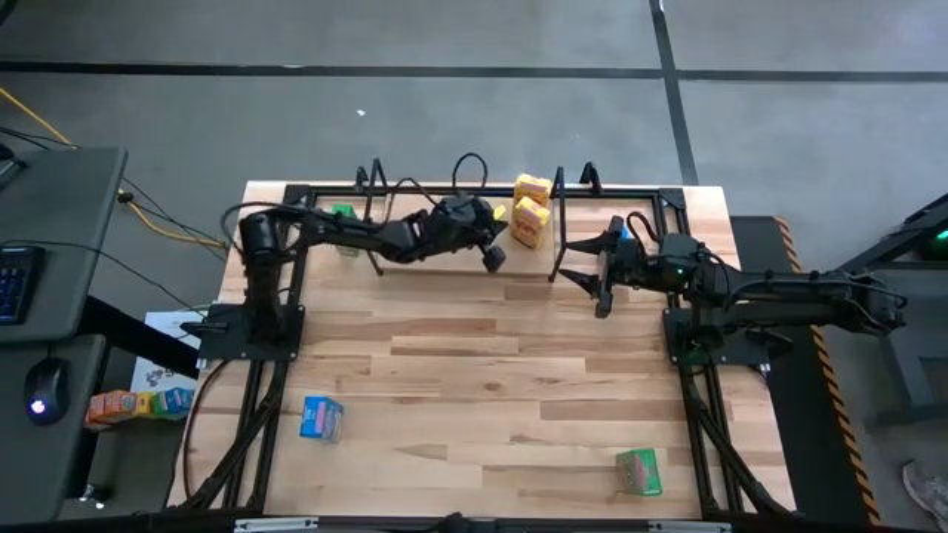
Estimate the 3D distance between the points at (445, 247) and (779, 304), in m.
0.613
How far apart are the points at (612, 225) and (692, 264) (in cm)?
15.9
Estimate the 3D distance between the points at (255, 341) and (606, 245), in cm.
71.0
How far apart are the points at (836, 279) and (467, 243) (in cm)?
61.5
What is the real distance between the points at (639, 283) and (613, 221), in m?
0.118
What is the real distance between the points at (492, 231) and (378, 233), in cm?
25.0
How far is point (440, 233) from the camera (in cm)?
86.6
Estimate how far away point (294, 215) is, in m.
0.743
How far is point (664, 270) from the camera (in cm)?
76.7
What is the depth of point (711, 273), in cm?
79.5
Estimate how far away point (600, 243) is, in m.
0.840
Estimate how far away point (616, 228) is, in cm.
83.3
